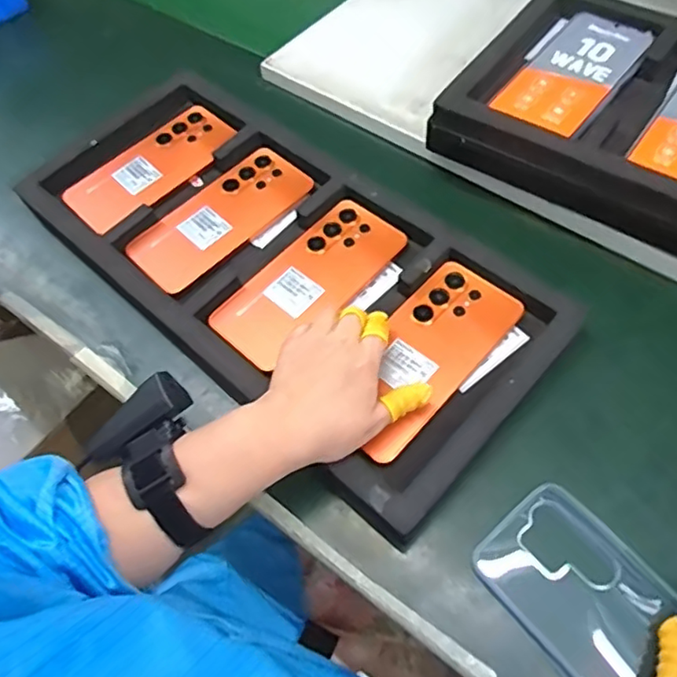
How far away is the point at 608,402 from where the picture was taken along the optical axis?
444 millimetres

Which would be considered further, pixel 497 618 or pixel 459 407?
pixel 459 407

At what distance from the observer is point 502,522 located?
15.99 inches

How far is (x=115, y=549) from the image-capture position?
0.361 meters

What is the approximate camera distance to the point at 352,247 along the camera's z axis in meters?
0.519

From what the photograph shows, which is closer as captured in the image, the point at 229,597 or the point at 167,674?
the point at 167,674

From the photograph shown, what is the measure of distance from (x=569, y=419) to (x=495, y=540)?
10.6 cm

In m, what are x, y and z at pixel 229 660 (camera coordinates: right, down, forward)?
(-0.050, 0.149, 0.281)

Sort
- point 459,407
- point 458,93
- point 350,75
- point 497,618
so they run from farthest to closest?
1. point 350,75
2. point 458,93
3. point 459,407
4. point 497,618

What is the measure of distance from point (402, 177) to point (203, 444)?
313 mm

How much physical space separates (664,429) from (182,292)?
0.386m

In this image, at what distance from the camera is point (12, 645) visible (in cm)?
21.7

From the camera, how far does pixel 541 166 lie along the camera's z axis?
49.7cm

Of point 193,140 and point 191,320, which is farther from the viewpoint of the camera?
point 193,140

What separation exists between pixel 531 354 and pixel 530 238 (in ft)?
0.404

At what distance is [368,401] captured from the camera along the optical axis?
1.323ft

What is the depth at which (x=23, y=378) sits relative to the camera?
0.938 metres

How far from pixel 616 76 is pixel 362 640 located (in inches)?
22.36

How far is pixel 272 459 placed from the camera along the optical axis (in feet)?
1.251

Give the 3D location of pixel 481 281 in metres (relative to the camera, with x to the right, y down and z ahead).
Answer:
(0.114, -0.045, 0.483)

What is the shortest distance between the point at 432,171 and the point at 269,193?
156 mm

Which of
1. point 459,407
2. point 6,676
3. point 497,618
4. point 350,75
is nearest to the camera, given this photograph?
point 6,676

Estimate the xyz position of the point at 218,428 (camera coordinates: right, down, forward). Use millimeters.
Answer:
(-77, 58, 389)
